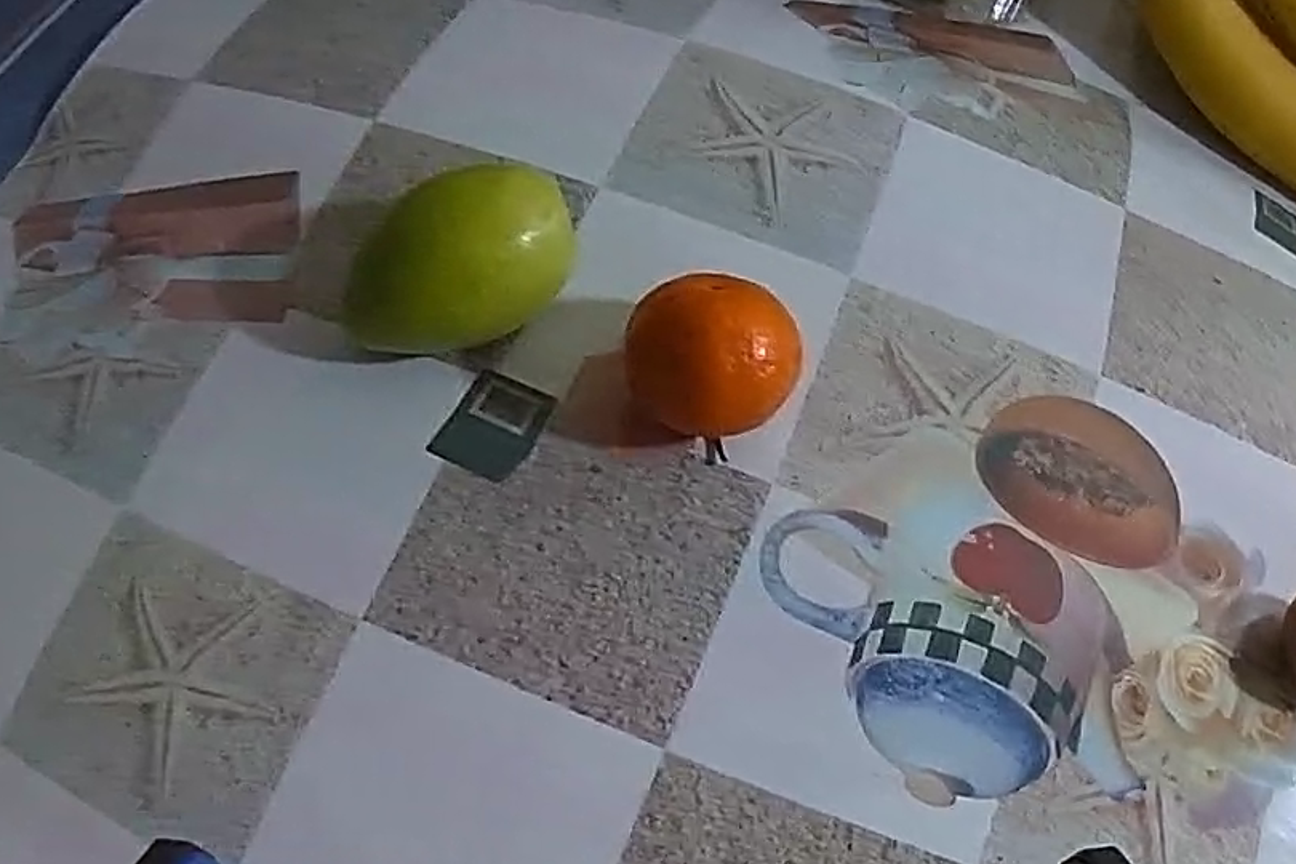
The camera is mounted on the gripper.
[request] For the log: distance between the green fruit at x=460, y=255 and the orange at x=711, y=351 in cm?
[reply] Around 5.5 cm, point to point.
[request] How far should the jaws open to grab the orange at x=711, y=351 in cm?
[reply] 3.6 cm or so.
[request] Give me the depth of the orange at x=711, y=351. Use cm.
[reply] 18.7 cm or so.
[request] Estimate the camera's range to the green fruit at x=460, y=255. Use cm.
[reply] It's roughly 19.2 cm from the lens.
